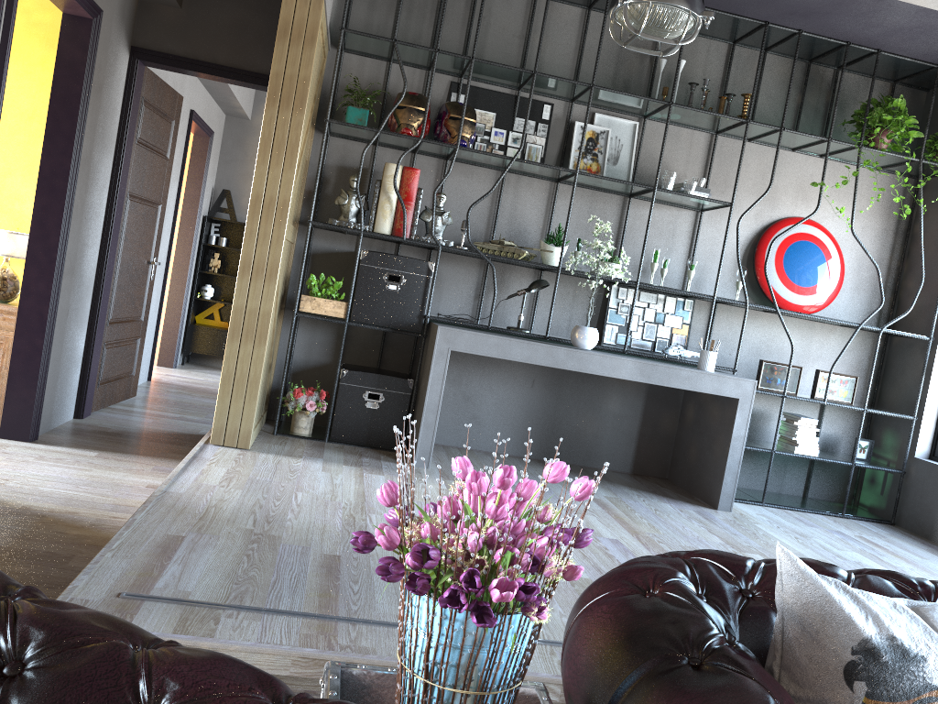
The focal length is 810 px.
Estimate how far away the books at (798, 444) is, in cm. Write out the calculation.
Opposite edges: (777, 445), (819, 447)
Real size ≈ 30.4 cm
Apparent size = sqrt((819 - 777)^2 + (447 - 445)^2) = 42 px
Depth = focal length * real size / apparent size = 810 * 30.4 / 42 = 586.3 cm
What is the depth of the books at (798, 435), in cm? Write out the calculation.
Opposite edges: (778, 432), (819, 437)
Real size ≈ 30.0 cm
Apparent size = sqrt((819 - 778)^2 + (437 - 432)^2) = 41 px
Depth = focal length * real size / apparent size = 810 * 30.0 / 41 = 592.7 cm
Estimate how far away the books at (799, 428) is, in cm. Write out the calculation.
Opposite edges: (778, 428), (816, 432)
Real size ≈ 27.8 cm
Apparent size = sqrt((816 - 778)^2 + (432 - 428)^2) = 38 px
Depth = focal length * real size / apparent size = 810 * 27.8 / 38 = 592.6 cm
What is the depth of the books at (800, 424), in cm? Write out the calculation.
Opposite edges: (780, 423), (817, 423)
Real size ≈ 27.6 cm
Apparent size = 817 - 780 = 37 px
Depth = focal length * real size / apparent size = 810 * 27.6 / 37 = 604.2 cm
